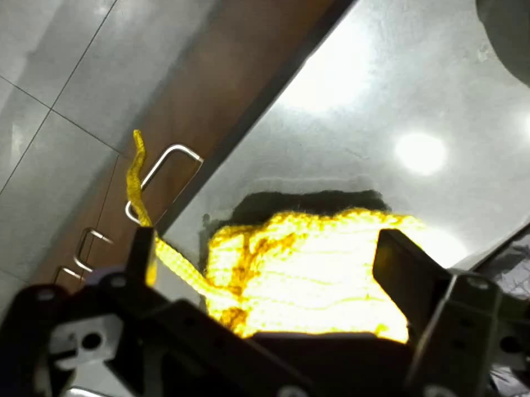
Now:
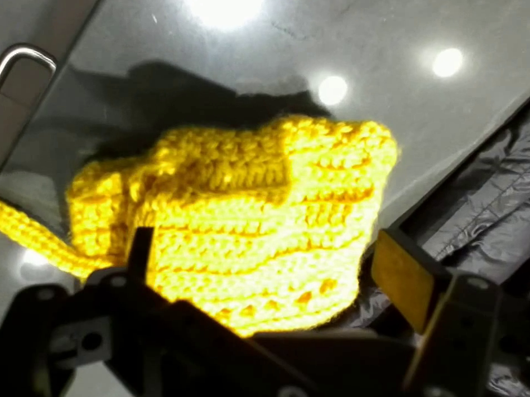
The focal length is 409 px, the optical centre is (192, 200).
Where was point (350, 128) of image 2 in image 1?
[396, 219]
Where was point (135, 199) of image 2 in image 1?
[252, 252]
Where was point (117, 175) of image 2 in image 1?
[241, 236]
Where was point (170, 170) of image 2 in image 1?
[276, 237]
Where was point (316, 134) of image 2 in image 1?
[372, 221]
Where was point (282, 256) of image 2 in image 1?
[347, 301]
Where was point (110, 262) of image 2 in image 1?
[229, 291]
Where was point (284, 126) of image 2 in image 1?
[351, 215]
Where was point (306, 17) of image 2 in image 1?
[370, 147]
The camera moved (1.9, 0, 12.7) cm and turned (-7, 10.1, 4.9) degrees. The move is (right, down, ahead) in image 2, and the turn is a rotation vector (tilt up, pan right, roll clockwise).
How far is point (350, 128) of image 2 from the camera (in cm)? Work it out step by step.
In image 1: (396, 219)
Lens distortion: small
Without the rotation = (396, 219) rotated by (7, -10.1, -4.9) degrees = (312, 156)
Parallax in x = 312 − 350 = -38 px
Pixels from centre = 312 − 192 = 120 px
Depth = (focal length × move right − pixels from centre × move ahead) ÷ parallax = (409 × 1.9 − 120 × 12.7) ÷ (-38) = (777.1 − 1524) ÷ (-38) = -746.9 ÷ (-38) = 19.7 cm
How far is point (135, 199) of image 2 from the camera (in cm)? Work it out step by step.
In image 1: (252, 252)
Lens distortion: small
Without the rotation = (252, 252) rotated by (7, -10.1, -4.9) degrees = (181, 199)
Parallax in x = 181 − 135 = 46 px
Pixels from centre = 181 − 192 = -11 px
Depth = (focal length × move right − pixels from centre × move ahead) ÷ parallax = (409 × 1.9 − (-11) × 12.7) ÷ 46 = (777.1 − (-139.7)) ÷ 46 = 916.8 ÷ 46 = 19.9 cm
